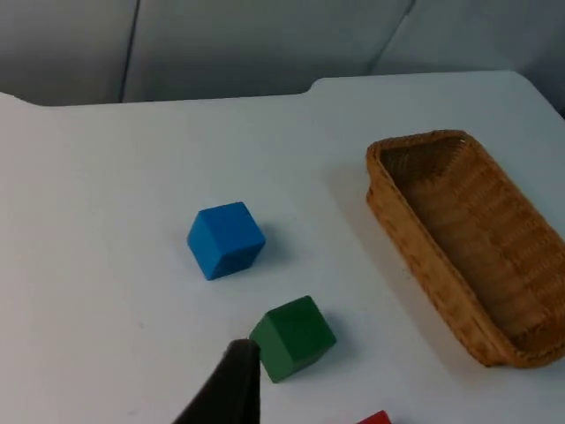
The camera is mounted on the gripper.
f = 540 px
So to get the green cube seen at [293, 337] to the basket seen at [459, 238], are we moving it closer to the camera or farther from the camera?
Farther
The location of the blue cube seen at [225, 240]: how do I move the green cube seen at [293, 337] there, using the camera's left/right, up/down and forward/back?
Left by 0.062 meters; up by 0.081 meters; forward by 0.039 meters
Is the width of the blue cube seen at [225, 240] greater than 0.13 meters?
No
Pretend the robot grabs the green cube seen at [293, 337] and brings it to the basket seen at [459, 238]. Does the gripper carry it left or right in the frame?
Right
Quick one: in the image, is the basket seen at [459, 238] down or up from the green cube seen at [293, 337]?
Up
